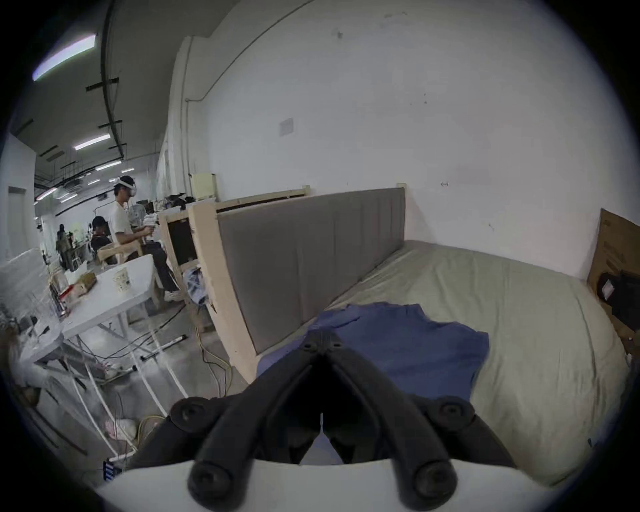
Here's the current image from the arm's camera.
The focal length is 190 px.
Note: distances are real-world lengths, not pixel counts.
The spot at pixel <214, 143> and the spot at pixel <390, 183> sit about 120 inches from each other.
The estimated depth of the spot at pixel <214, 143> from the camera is 101 inches.
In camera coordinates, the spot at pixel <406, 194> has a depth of 45 inches.
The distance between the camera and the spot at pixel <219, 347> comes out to 39 inches.
